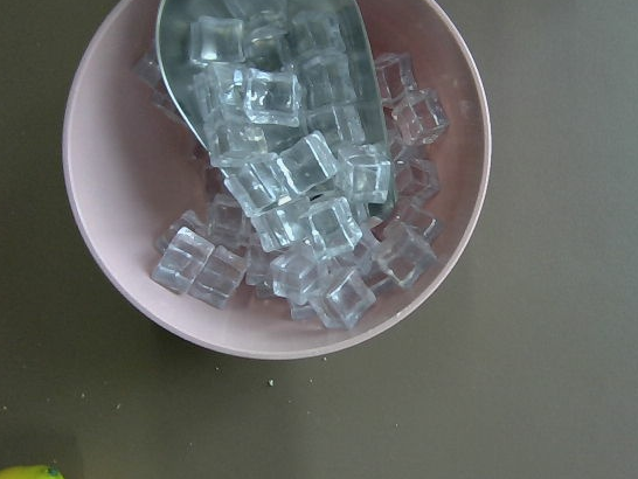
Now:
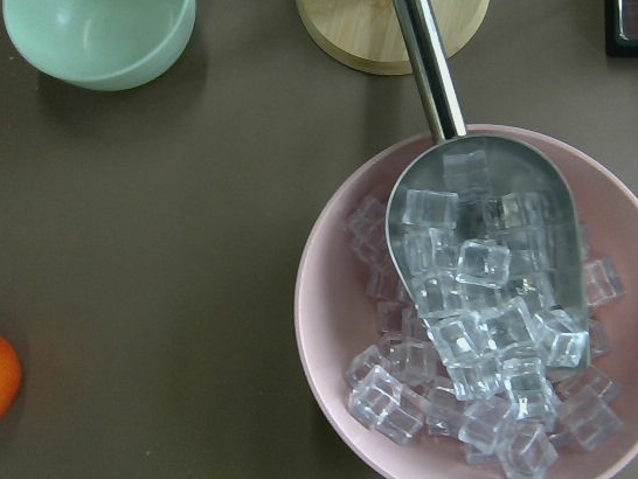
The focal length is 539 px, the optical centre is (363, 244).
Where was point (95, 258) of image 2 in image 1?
out of view
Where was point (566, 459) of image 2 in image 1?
[384, 302]
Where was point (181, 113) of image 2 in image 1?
out of view
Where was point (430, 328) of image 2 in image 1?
[228, 178]
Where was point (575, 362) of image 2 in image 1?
[384, 198]
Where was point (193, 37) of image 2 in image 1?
out of view
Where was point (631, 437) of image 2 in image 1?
[441, 269]
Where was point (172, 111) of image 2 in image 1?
out of view
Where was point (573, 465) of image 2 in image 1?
[388, 306]
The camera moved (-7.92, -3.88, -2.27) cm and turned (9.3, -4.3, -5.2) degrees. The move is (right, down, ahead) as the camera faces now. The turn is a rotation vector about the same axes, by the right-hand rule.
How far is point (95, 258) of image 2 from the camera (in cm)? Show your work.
Match in image 1: out of view, so can't triangulate
Estimated depth ~ 39.9 cm
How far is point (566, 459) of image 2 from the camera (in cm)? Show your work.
Match in image 1: (384, 302)
Lens distortion: small
With the camera's turn undone = (384, 302) rotated by (-9.3, 4.3, 5.2) degrees = (416, 397)
Shift in x = 416 - 566 = -150 px
Pixels from centre = 416 - 363 = 53 px
Depth = (focal length * move right - pixels from centre * move ahead) / shift = (539 * (-7.92) - 53 * (-2.27)) / (-150) = (-4268.88 - (-120.31)) / (-150) = -4148.57 / (-150) = 27.7 cm
